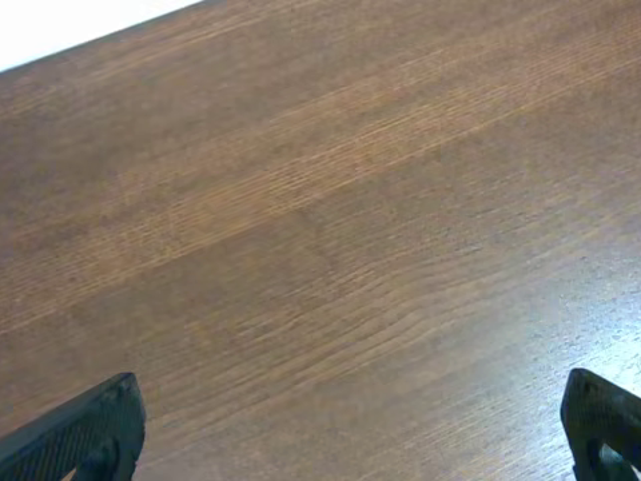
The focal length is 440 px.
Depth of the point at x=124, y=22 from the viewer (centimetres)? Looks like 28.0 cm.
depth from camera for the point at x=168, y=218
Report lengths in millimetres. Around 273 mm.
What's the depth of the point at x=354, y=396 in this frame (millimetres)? That's 263 mm.
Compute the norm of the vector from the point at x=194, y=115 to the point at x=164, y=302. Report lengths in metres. Looks like 0.117 m.
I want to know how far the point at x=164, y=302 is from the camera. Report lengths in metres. Maybe 0.268 m.
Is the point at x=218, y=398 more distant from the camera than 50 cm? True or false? false
